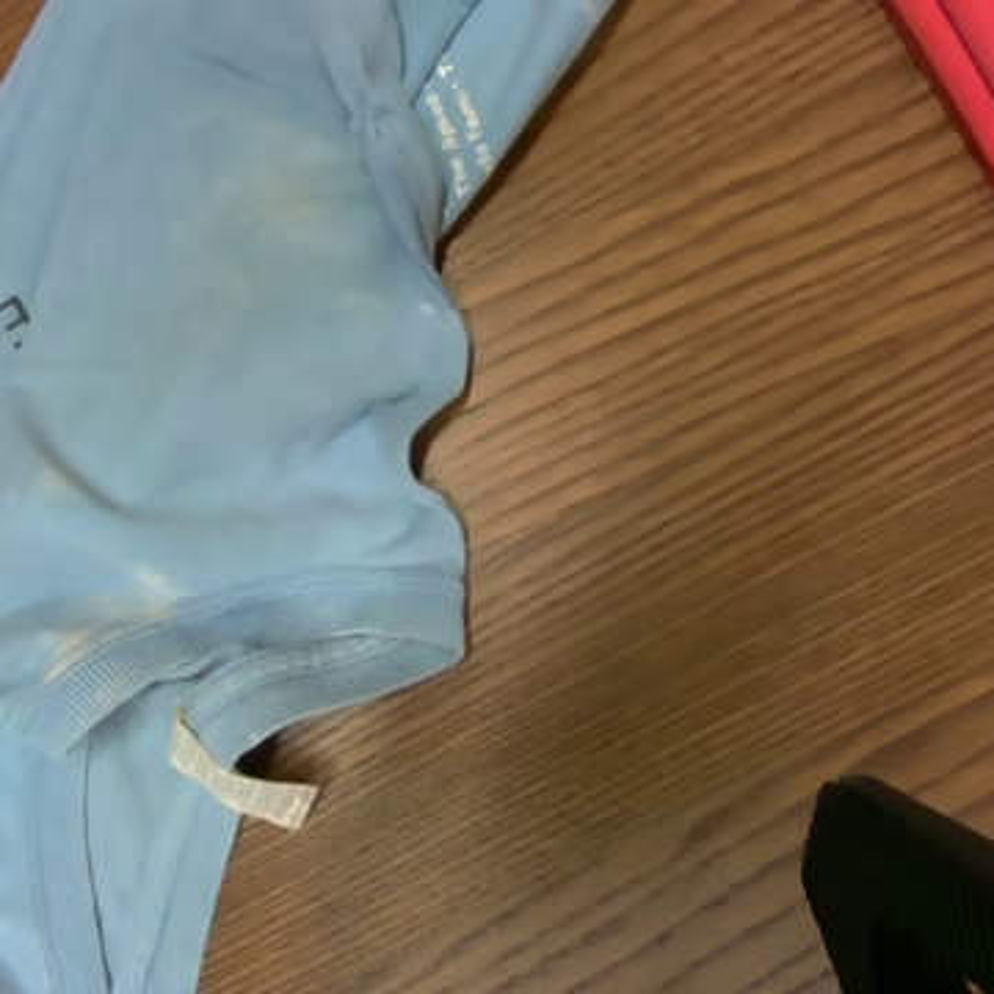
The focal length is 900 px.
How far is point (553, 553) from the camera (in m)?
0.26
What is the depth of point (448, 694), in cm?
26.3
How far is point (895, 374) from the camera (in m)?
0.25
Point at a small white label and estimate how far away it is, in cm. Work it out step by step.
Location: (249, 782)
Opposite edges: (173, 738), (306, 816)
Size in pixels = √((306 - 173)² + (816 - 738)²) = 154 px
True size ≈ 4.7 cm
Depth = focal length · true size / size in pixels = 900 · 4.7 / 154 = 27.5 cm
